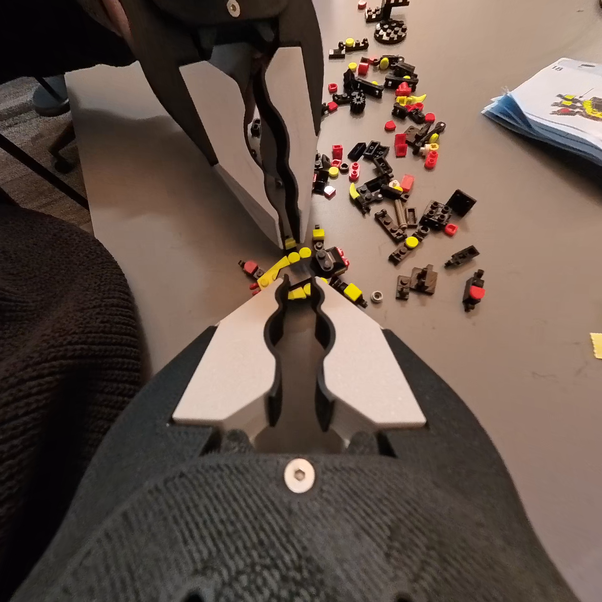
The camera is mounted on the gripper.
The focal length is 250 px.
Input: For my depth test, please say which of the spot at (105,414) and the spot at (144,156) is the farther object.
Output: The spot at (144,156).
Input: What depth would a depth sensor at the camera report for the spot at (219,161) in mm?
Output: 134 millimeters.
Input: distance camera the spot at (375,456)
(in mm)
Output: 53 millimeters.
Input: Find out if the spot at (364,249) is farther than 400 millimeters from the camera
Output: No.
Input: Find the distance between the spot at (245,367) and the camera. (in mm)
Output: 78 millimeters.
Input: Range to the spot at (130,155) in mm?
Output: 227 millimeters.
